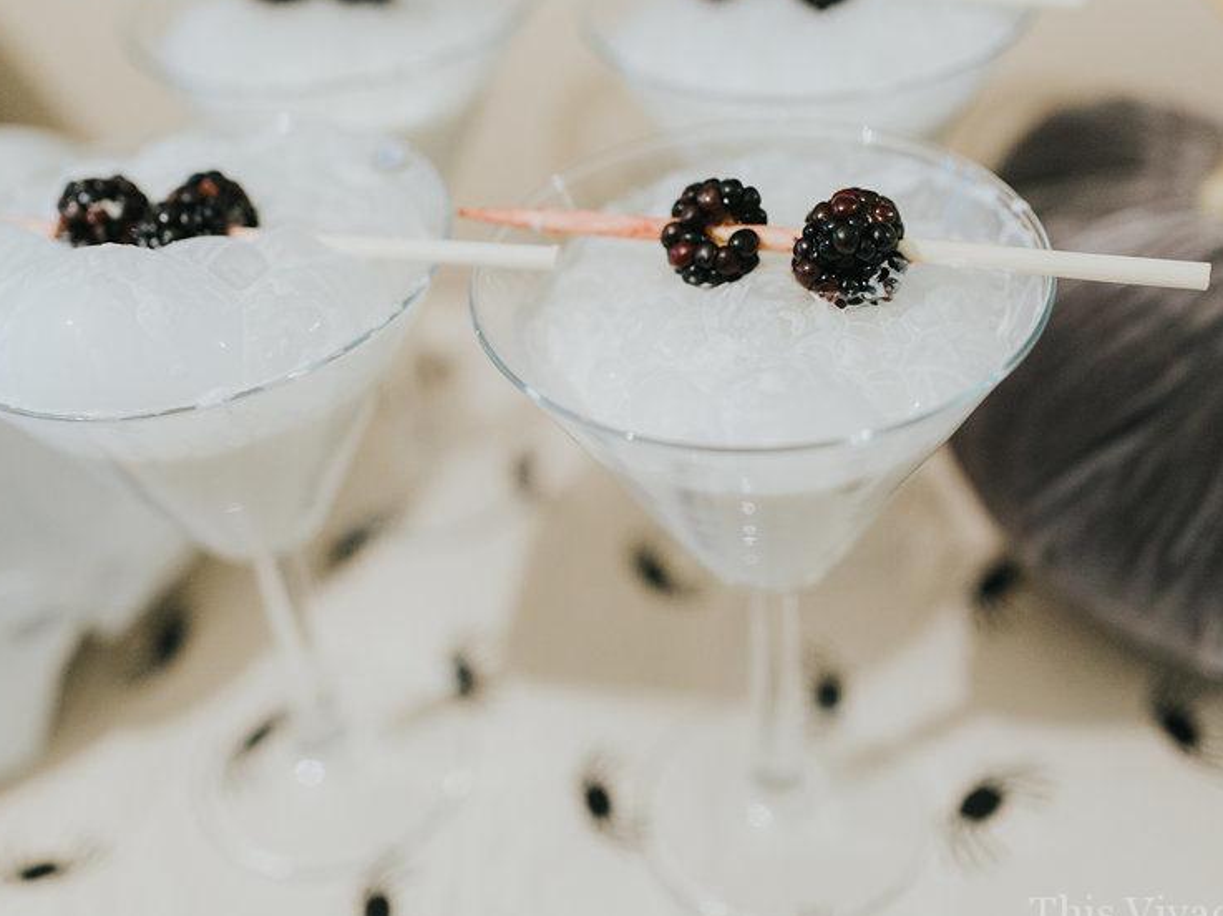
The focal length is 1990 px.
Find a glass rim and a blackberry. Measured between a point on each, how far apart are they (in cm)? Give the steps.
Glass rim: at (794, 130), depth ≈ 39.7 cm
Blackberry: at (198, 211), depth ≈ 37.1 cm
Offset in the image plane ≈ 11.5 cm
Depth offset = 39.7 - 37.1 = 2.6 cm
Distance = √(offset in the image plane² + depth offset²) = √(11.5² + 2.6²) = 11.8 cm
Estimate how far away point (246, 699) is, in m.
0.48
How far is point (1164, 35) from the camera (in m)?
0.51
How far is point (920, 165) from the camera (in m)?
0.39
